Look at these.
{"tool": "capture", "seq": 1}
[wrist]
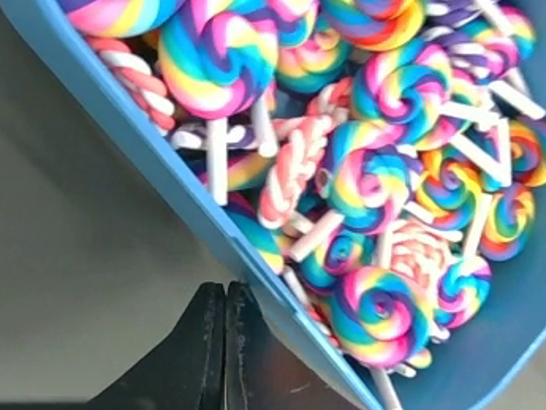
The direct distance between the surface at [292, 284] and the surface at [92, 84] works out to 7.5cm.
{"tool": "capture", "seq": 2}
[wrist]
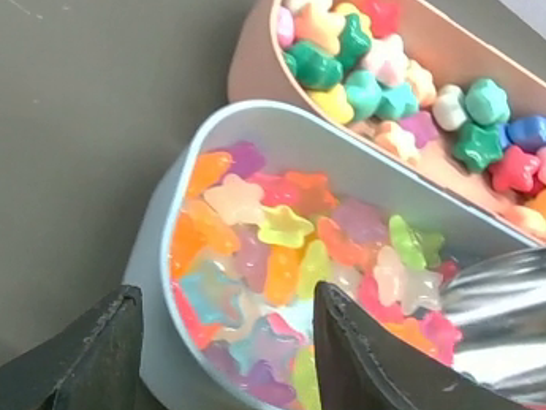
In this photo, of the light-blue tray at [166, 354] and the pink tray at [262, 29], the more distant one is the pink tray.
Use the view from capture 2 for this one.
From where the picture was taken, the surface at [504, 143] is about 31.1cm away.
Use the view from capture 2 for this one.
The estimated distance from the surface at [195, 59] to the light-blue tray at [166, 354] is 13.5cm.
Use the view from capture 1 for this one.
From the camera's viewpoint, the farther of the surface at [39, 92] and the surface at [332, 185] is the surface at [332, 185].
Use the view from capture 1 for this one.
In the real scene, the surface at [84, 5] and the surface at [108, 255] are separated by 6.1cm, point to point.
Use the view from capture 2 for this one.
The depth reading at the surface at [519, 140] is 31.2cm.
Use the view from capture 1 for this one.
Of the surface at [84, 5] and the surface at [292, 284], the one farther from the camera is the surface at [292, 284].
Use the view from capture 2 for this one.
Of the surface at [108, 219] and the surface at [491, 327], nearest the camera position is the surface at [108, 219].
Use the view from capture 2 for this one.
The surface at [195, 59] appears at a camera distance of 25.1cm.
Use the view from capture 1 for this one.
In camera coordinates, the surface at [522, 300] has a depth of 19.0cm.
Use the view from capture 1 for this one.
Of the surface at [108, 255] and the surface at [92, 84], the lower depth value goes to the surface at [92, 84].
